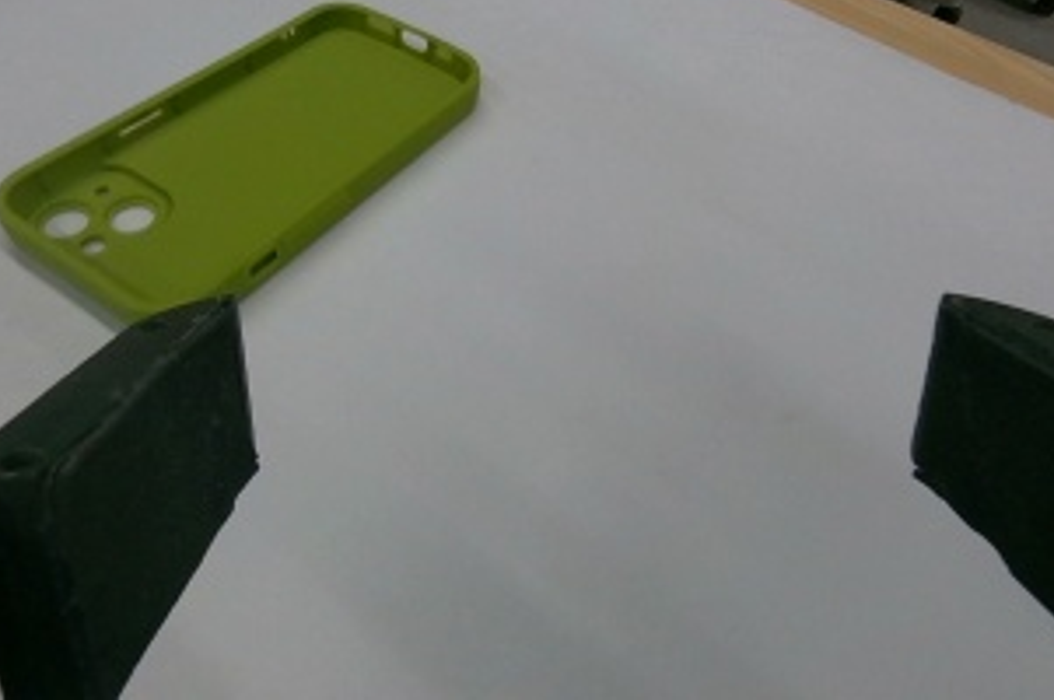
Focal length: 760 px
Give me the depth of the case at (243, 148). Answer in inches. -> The depth is 9.8 in.
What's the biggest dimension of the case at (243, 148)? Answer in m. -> Best guess, 0.154 m.
